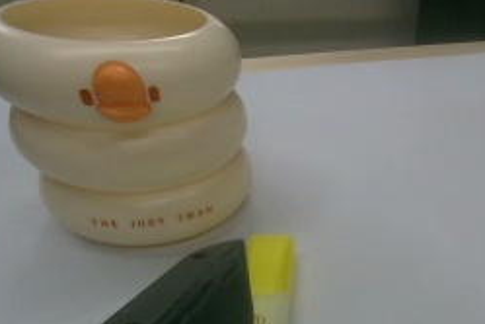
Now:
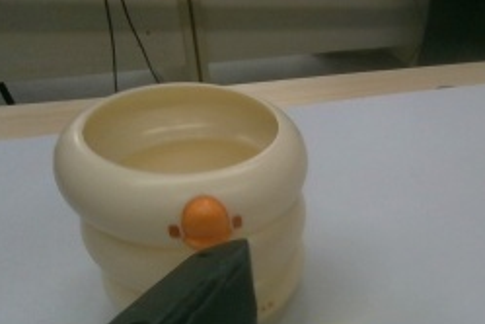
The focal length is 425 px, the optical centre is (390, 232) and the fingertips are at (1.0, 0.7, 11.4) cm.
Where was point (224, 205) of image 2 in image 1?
[139, 74]
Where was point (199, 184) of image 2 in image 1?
[111, 50]
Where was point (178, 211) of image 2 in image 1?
[88, 75]
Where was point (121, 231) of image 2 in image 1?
[36, 102]
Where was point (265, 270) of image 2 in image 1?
[201, 167]
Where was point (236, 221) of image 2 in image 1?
[153, 94]
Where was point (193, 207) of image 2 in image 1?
[105, 72]
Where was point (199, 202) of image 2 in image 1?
[111, 67]
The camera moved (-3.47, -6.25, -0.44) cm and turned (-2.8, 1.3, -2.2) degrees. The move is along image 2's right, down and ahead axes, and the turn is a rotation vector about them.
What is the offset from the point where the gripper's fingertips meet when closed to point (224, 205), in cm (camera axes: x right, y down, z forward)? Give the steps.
Same point in image 1: (139, 74)
Lens distortion: small
Without the rotation = (139, 74) rotated by (2.8, -1.3, 2.2) degrees = (127, 37)
Disparity in y = 37 - 205 = -168 px
Pixels from centre = 37 - 232 = -195 px
Depth = (focal length × move down - pixels from centre × move ahead) / disparity = (425 × (-6.25) - (-195) × (-0.44)) / (-168) = (-2656.25 - 85.8) / (-168) = -2742.05 / (-168) = 16.3 cm
Right of the camera = (x - centre x) × depth / focal length = (224 - 390) × 16.3 / 425 = -6.4 cm
Down from the camera = (y - centre y) × depth / focal length = (205 - 232) × 16.3 / 425 = -1.0 cm
Offset = (right, down, depth) - fingertips = (-6.4, -1.0, 16.3) - (1.0, 0.7, 11.4) = (-7.4, -1.7, 4.9) cm
Is that point where the fingertips would close? no
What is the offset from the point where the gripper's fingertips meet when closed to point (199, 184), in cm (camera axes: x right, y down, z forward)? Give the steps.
Same point in image 1: (111, 50)
Lens distortion: small
Without the rotation = (111, 50) rotated by (2.8, -1.3, 2.2) degrees = (98, 11)
Disparity in y = 11 - 184 = -173 px
Pixels from centre = 11 - 232 = -221 px
Depth = (focal length × move down - pixels from centre × move ahead) / disparity = (425 × (-6.25) - (-221) × (-0.44)) / (-173) = (-2656.25 - 97.24) / (-173) = -2753.49 / (-173) = 15.9 cm
Right of the camera = (x - centre x) × depth / focal length = (199 - 390) × 15.9 / 425 = -7.1 cm
Down from the camera = (y - centre y) × depth / focal length = (184 - 232) × 15.9 / 425 = -1.8 cm
Offset = (right, down, depth) - fingertips = (-7.1, -1.8, 15.9) - (1.0, 0.7, 11.4) = (-8.1, -2.5, 4.5) cm
Is that point where the fingertips would close? no
